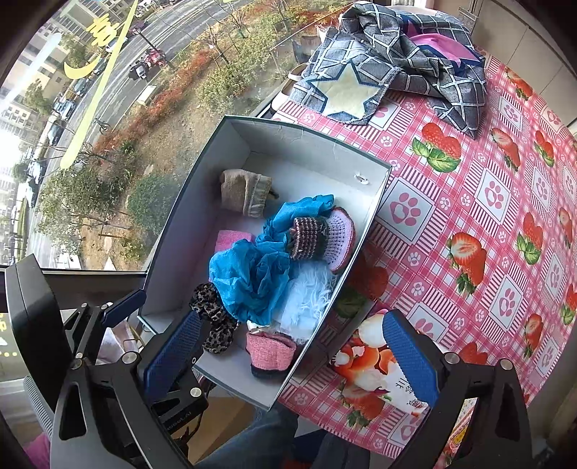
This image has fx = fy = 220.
Is the spot at pixel (133, 387) nearer the camera than the spot at pixel (299, 72) is?
Answer:
Yes.
The spot at pixel (338, 253) and the spot at pixel (254, 409): how much farther off is the second one (cm)?
Answer:
58.4
depth of the spot at pixel (141, 236)
[cm]
Answer:
84.9
